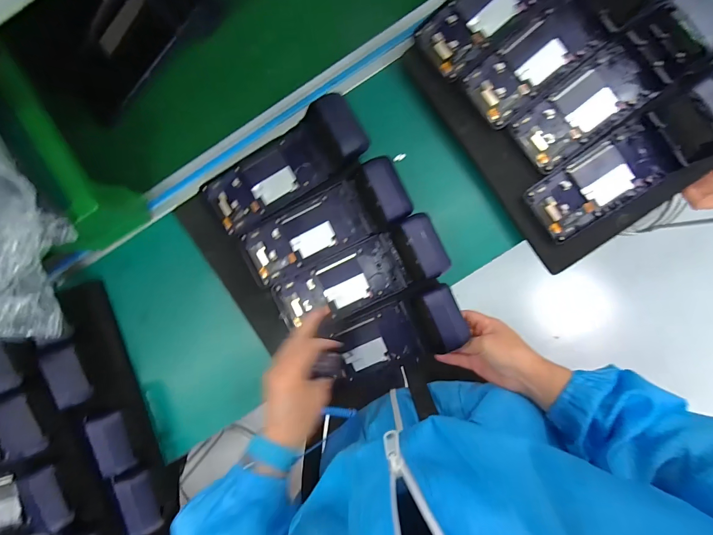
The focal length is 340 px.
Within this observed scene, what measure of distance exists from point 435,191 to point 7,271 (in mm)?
483

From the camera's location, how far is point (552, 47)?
16.04 inches

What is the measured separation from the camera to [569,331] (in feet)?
6.200

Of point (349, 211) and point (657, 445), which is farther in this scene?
point (349, 211)

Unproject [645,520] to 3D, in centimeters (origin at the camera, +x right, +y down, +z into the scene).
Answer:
(14.3, 12.5, 16.6)

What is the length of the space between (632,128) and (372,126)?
1.029 feet

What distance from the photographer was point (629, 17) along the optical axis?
38.2cm

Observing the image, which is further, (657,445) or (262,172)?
(262,172)

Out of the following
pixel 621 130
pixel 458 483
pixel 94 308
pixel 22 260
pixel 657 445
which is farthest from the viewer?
pixel 94 308

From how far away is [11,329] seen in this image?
0.325m

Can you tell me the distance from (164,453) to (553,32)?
75.2 centimetres

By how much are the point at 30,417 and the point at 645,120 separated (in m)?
0.830

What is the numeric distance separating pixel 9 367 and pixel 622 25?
2.742 feet

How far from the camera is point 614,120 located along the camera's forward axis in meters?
0.407

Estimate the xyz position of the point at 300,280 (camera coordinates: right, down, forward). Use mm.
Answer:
(-74, 18, 451)

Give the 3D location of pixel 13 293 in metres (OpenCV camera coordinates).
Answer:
(-0.336, 0.026, 0.329)

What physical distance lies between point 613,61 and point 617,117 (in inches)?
2.57

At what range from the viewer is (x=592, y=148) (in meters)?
0.416

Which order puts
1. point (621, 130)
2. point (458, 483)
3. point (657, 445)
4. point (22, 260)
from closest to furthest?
point (458, 483), point (657, 445), point (22, 260), point (621, 130)

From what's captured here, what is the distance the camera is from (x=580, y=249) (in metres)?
0.423

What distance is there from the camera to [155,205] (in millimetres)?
463

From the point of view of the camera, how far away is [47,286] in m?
0.353

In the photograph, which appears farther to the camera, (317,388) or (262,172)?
(262,172)
